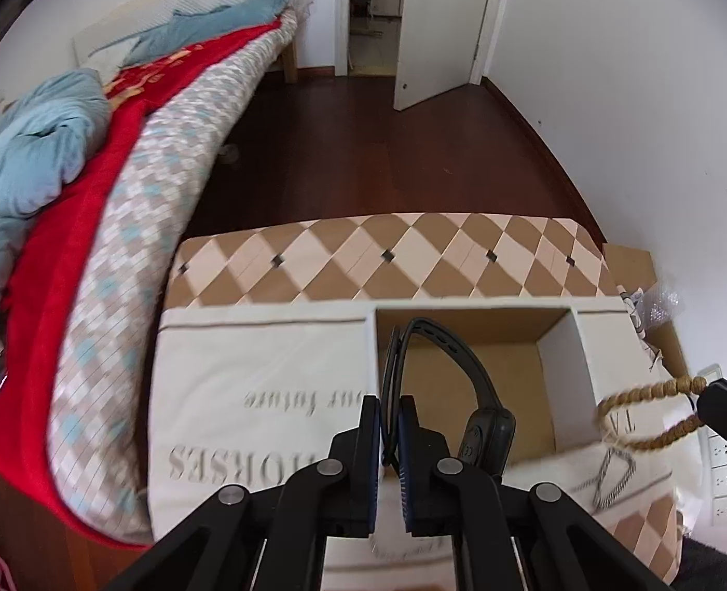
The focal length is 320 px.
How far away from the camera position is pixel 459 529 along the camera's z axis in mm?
56

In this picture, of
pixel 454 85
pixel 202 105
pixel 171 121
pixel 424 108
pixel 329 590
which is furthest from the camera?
pixel 454 85

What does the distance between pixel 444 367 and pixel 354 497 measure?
0.740ft

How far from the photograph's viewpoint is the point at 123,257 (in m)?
0.345

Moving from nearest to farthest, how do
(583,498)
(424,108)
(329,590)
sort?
(329,590) < (583,498) < (424,108)

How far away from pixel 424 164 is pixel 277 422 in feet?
3.769

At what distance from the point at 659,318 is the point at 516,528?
941mm

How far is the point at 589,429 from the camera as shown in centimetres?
19.1

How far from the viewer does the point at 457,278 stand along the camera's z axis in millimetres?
334

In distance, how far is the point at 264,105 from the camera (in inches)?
57.85

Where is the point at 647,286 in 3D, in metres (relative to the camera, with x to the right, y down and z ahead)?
(0.783, -0.046, 0.623)

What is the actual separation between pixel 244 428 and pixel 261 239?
21.2cm

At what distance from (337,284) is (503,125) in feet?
5.266

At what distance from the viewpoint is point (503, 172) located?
1175mm

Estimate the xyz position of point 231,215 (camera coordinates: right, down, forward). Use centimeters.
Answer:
(-46.1, -28.2, 101.9)

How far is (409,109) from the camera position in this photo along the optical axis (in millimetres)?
1423

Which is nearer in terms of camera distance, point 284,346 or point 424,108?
point 284,346

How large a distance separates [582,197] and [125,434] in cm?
147.3

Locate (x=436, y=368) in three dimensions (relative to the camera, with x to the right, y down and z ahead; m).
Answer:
(0.067, 0.067, 0.281)

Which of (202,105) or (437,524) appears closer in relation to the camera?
(437,524)

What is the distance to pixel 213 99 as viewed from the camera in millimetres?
592

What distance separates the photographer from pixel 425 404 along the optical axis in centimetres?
26.3

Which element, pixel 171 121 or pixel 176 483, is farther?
pixel 171 121
